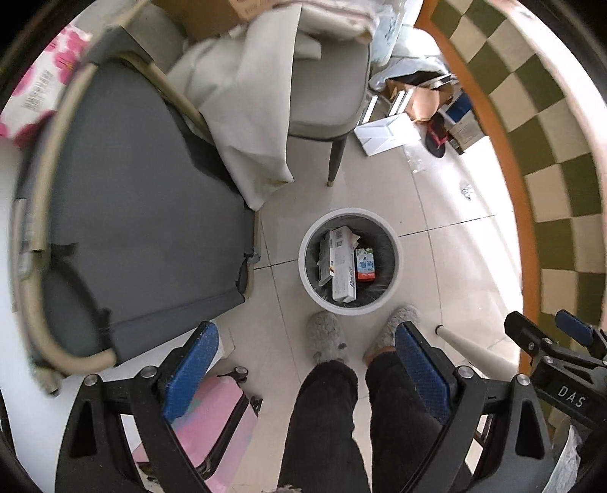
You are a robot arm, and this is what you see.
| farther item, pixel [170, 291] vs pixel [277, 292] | pixel [277, 292] |
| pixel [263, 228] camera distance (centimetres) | 78.8 |
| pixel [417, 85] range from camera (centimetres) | 62.0 |
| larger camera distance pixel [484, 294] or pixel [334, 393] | pixel [484, 294] |
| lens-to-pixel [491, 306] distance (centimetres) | 75.7 |
